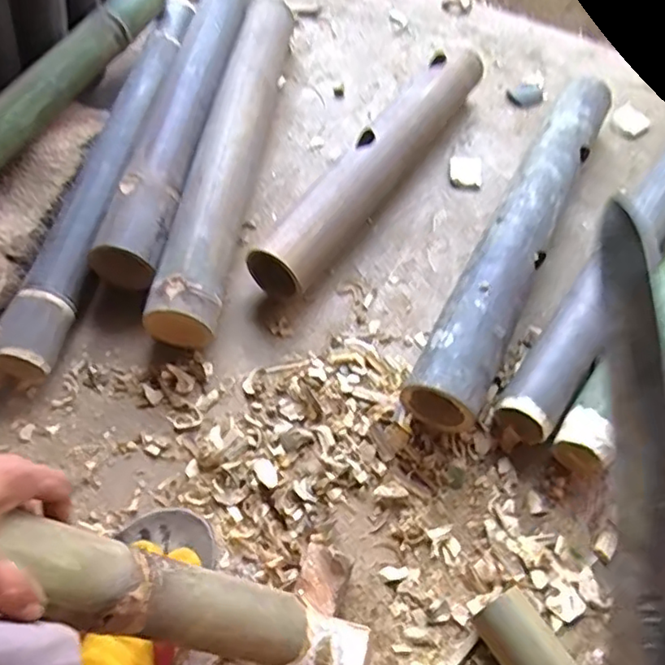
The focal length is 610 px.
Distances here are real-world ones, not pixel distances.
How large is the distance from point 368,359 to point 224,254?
7.95 inches

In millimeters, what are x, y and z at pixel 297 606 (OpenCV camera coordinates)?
(-26, 201, 450)

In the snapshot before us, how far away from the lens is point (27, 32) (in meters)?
0.80

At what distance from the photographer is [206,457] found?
2.051 ft

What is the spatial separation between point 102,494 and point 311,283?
0.32 m

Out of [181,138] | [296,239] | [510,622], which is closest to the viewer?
[510,622]

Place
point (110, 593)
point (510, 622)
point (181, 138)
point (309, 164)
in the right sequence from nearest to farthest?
point (110, 593)
point (510, 622)
point (181, 138)
point (309, 164)

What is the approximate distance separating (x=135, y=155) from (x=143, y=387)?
0.929 ft

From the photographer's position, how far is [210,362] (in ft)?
2.23

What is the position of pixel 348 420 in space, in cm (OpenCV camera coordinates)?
(1.7, 9.4, 65.2)

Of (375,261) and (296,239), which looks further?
(375,261)

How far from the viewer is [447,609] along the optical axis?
1.863 feet

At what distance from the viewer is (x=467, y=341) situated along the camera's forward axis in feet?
2.00

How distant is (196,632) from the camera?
1.265 ft

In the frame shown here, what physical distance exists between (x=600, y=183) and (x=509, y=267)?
29.5cm

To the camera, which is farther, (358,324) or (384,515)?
(358,324)

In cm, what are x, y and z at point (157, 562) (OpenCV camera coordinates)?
(-10.9, 14.3, 38.1)

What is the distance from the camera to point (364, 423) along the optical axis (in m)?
0.65

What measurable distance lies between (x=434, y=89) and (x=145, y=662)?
2.372 feet

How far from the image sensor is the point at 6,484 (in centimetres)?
31.4

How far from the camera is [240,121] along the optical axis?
2.528ft

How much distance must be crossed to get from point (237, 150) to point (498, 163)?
35.9 cm

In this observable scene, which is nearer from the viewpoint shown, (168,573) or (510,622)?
(168,573)
